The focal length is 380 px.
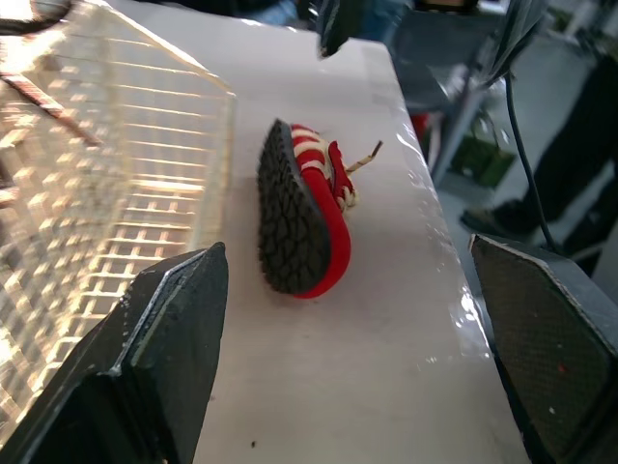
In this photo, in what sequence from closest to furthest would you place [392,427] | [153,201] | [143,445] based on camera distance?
[143,445] → [392,427] → [153,201]

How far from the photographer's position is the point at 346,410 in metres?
0.198

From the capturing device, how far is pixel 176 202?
279 mm

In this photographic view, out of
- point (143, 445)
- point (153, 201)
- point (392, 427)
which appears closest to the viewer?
point (143, 445)

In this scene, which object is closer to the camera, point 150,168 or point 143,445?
point 143,445

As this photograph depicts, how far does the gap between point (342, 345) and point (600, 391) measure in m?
0.173

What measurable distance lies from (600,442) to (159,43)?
21.9 cm

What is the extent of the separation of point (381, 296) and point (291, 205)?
0.290 feet

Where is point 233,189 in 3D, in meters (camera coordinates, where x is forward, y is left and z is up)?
(0.299, 0.062, 0.033)

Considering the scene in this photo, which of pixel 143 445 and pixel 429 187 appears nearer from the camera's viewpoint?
pixel 143 445

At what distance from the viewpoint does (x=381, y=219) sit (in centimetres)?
31.3

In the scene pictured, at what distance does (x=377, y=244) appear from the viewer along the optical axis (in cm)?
29.2

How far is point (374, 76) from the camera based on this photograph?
512mm

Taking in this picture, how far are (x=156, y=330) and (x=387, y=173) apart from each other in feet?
1.064

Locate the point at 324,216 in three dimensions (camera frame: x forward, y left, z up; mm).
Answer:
(206, -7, 8)

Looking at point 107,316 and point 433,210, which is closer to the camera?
point 107,316

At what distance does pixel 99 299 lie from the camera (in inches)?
8.77

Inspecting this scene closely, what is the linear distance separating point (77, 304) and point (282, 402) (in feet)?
0.431

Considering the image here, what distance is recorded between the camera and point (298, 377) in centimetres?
20.6

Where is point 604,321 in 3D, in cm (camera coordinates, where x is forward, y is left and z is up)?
(6.0, -4.7, -1.4)

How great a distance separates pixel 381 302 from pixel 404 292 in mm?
20

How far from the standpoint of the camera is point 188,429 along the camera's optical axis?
68 millimetres

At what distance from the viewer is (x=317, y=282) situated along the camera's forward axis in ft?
0.688
